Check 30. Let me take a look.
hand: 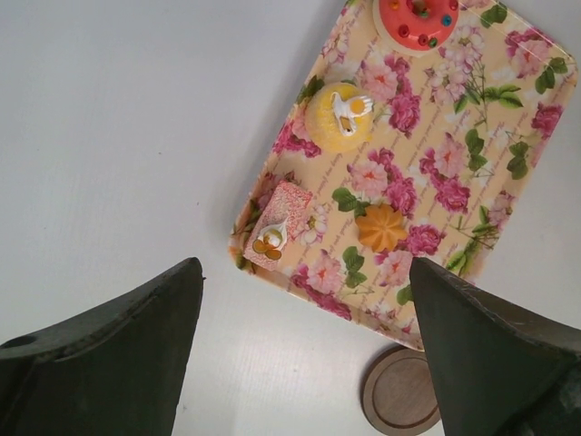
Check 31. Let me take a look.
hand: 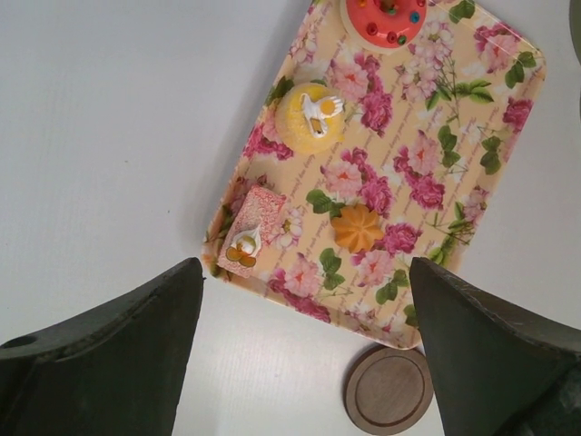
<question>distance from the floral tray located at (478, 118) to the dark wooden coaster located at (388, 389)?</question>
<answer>10.2in</answer>
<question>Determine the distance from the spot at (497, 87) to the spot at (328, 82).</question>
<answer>6.2in</answer>
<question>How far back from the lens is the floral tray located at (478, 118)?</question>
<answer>13.5in</answer>
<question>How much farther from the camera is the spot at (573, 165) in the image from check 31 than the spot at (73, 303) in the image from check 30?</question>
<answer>2.1in</answer>
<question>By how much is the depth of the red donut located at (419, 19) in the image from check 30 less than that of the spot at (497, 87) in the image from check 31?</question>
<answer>2.0in</answer>
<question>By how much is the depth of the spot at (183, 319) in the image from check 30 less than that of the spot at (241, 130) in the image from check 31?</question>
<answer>7.3in</answer>
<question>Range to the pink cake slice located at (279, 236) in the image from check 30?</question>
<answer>11.0in</answer>
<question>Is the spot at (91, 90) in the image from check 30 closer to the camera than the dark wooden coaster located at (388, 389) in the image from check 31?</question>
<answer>yes</answer>
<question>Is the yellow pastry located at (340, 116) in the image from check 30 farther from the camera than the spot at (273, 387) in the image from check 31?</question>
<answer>no</answer>
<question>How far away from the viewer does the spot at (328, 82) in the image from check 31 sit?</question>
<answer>12.4in</answer>
